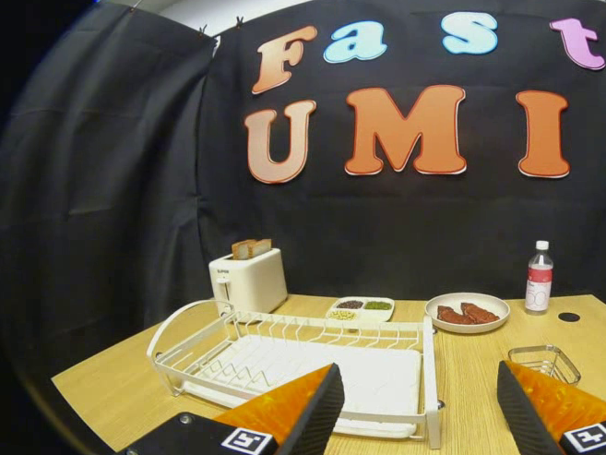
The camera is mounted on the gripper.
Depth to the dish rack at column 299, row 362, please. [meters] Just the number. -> 0.461
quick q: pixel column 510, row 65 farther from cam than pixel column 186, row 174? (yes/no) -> No
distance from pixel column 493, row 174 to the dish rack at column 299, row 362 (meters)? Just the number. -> 0.696
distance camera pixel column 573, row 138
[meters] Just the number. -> 0.546
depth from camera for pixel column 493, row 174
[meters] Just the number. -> 0.671
